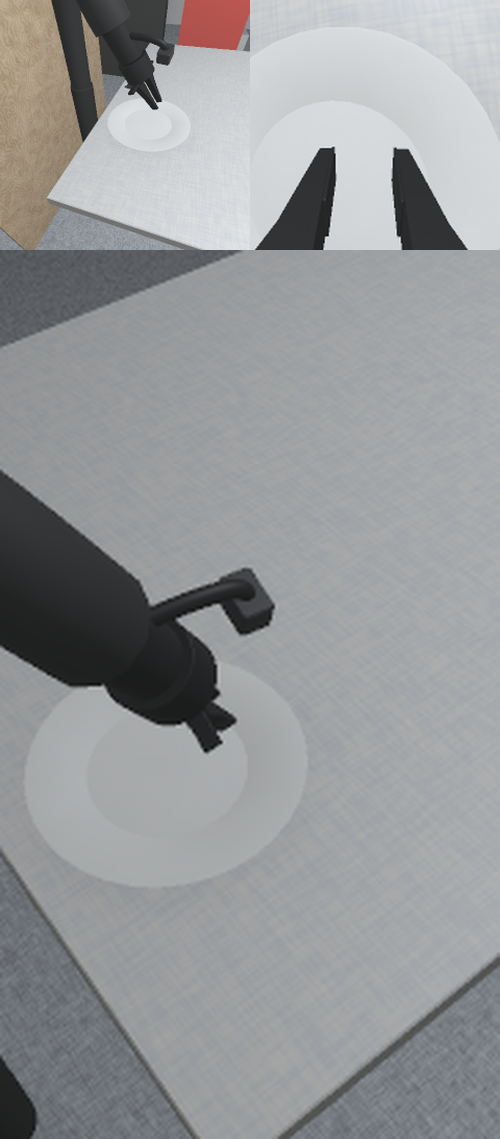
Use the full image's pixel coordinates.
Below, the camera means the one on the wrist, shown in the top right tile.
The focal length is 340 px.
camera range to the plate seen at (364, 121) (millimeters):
247
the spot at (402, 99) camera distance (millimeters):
237
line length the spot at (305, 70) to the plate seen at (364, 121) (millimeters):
59
